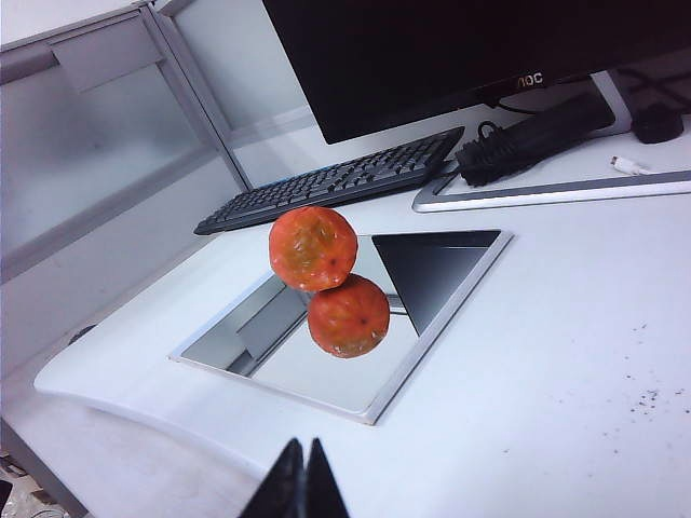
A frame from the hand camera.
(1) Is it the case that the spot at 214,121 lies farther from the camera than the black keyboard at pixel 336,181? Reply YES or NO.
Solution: YES
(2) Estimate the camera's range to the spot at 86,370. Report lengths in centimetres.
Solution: 51.5 cm
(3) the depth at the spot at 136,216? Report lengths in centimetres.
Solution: 91.3 cm
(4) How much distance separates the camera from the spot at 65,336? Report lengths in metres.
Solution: 0.808 m
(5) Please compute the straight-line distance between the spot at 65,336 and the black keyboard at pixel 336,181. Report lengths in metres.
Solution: 0.525 m
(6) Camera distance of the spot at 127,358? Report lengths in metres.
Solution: 0.499 m
